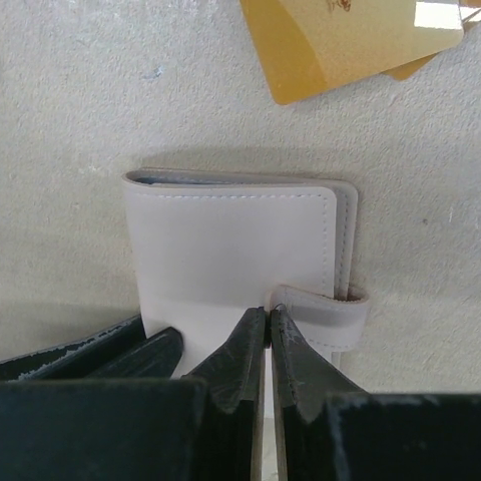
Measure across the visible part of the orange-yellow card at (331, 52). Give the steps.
True size ≈ 4.9 cm
Edge pixels: (258, 52), (436, 52)
Apparent size = 436 - 258 = 178 px
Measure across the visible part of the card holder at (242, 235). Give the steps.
True size ≈ 7.9 cm
Edge pixels: (137, 273), (350, 258)
Apparent size = sqrt((350 - 137)^2 + (273 - 258)^2) = 214 px
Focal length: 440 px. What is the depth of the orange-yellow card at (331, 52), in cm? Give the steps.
Depth = focal length * true size / apparent size = 440 * 4.9 / 178 = 12.1 cm
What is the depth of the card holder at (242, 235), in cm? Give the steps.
Depth = focal length * true size / apparent size = 440 * 7.9 / 214 = 16.2 cm
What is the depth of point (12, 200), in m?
0.17
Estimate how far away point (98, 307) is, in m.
0.19
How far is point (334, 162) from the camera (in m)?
0.14
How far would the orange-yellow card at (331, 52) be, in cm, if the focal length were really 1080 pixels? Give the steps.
Depth = focal length * true size / apparent size = 1080 * 4.9 / 178 = 29.7 cm
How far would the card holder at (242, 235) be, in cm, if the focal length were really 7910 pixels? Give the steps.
Depth = focal length * true size / apparent size = 7910 * 7.9 / 214 = 292.0 cm
